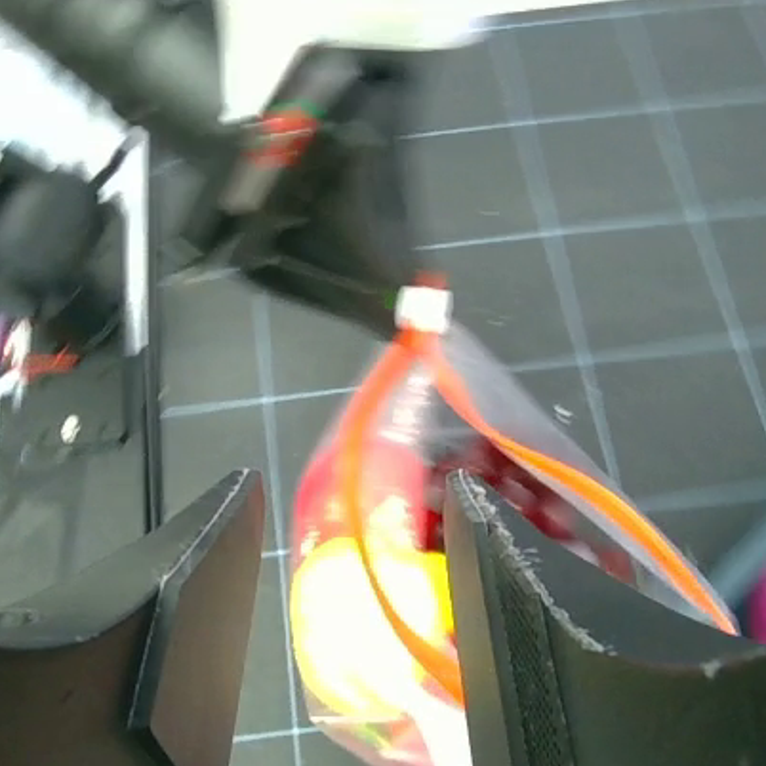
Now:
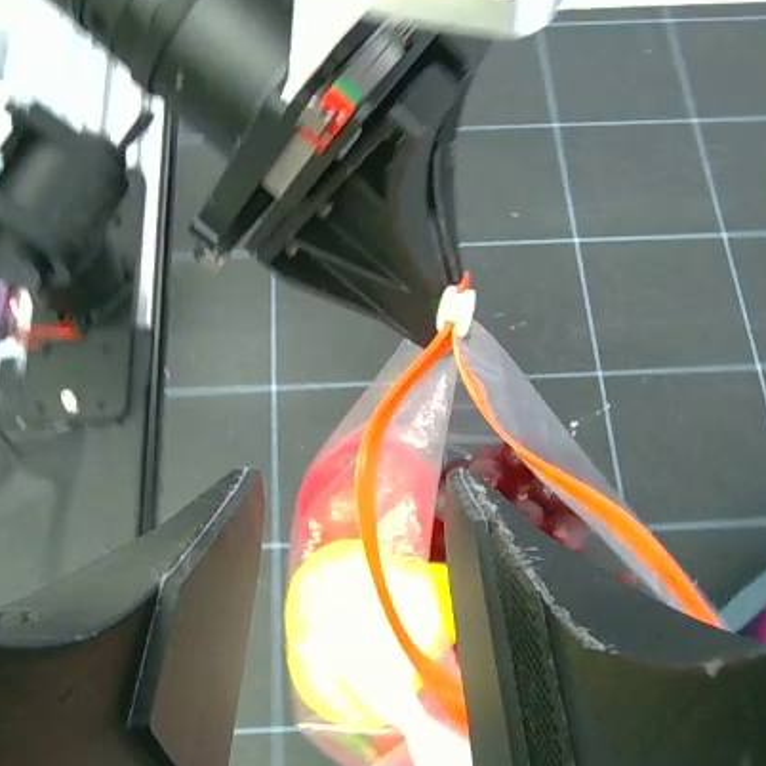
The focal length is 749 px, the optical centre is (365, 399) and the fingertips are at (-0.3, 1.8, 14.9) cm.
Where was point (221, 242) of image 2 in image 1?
[204, 260]
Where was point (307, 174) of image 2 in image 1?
[279, 189]
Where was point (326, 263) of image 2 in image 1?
[302, 273]
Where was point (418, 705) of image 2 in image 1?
[424, 692]
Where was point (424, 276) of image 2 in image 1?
[394, 279]
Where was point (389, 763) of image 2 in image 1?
[400, 745]
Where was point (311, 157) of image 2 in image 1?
[282, 173]
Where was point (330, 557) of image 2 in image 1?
[328, 554]
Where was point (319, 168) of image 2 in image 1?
[289, 184]
